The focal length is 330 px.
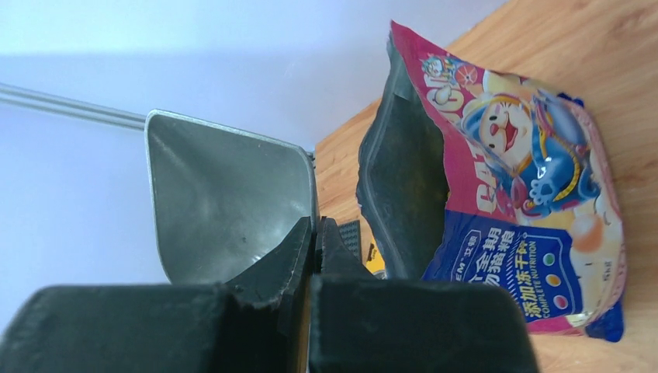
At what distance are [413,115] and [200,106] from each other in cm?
62.5

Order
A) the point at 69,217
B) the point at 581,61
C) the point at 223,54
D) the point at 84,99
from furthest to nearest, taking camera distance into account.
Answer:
1. the point at 84,99
2. the point at 69,217
3. the point at 223,54
4. the point at 581,61

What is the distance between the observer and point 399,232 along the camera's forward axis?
12.15 inches

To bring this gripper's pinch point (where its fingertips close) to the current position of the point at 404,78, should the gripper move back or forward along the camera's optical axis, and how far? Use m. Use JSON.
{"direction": "forward", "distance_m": 0.156}

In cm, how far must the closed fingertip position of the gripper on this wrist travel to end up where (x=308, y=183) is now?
1.9

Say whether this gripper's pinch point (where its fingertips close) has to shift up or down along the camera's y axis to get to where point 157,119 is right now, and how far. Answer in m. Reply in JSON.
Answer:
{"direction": "up", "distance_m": 0.048}

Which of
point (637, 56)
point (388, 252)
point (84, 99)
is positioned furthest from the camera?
point (84, 99)

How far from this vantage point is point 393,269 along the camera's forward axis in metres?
0.260

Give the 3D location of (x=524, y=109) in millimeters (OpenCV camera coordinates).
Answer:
(184, -70, 306)

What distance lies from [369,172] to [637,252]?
32.8 centimetres

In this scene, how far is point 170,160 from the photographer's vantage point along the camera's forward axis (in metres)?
0.158

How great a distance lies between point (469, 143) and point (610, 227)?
18.3cm

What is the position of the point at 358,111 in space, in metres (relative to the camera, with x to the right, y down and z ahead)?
(0.084, -0.189, 0.863)

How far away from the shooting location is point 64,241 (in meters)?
0.693

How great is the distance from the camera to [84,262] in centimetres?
70.0

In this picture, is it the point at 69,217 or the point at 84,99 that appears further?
the point at 84,99

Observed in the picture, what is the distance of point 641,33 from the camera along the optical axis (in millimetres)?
398

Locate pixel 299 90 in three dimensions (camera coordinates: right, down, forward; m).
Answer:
(-0.059, -0.217, 0.768)

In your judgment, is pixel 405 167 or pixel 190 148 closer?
pixel 190 148

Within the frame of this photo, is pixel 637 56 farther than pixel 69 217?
No

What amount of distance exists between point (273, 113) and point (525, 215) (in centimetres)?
66.4

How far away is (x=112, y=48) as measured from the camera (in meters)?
0.625

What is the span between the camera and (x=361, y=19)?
0.579 metres

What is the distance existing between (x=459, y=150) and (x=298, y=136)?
0.759 meters

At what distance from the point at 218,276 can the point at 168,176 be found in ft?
0.197

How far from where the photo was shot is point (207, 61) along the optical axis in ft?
2.191

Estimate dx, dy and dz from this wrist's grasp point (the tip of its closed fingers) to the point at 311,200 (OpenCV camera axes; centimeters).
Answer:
(0.0, -1.1, -0.5)
